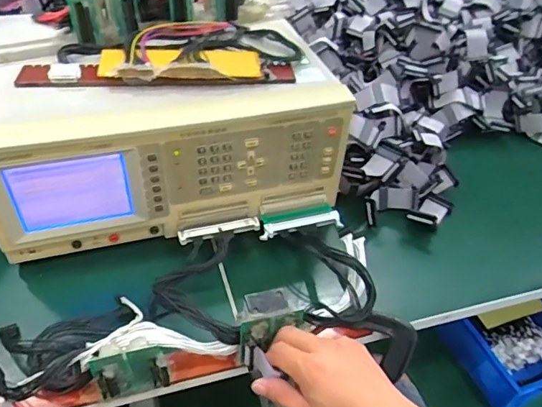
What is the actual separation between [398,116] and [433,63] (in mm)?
142

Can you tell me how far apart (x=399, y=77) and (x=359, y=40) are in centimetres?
11.4

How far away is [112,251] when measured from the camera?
61.5cm

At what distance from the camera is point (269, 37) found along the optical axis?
64.9cm

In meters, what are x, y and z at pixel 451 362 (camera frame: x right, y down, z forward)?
(0.469, 0.413, 1.236)

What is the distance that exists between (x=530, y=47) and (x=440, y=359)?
773 mm

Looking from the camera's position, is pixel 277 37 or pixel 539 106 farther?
pixel 539 106

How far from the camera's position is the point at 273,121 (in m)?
0.54

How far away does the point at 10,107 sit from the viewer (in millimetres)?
495

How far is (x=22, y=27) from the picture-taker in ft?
2.11

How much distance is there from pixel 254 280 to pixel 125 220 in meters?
0.19

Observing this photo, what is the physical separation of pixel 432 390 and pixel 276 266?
849mm

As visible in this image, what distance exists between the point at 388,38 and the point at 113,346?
27.28 inches

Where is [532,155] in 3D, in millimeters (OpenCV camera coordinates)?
(459, -84, 841)

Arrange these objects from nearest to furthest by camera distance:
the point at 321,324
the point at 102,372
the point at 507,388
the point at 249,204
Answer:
the point at 102,372 → the point at 321,324 → the point at 249,204 → the point at 507,388

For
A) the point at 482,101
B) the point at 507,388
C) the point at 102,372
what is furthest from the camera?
the point at 507,388

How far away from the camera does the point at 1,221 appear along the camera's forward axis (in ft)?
1.66

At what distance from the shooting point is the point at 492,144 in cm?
88.0

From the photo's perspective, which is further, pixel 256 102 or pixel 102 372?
pixel 256 102

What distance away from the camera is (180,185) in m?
0.56

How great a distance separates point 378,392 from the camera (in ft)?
1.31

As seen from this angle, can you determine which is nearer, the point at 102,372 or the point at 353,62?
the point at 102,372

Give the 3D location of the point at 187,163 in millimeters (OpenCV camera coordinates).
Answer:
(-95, -46, 542)
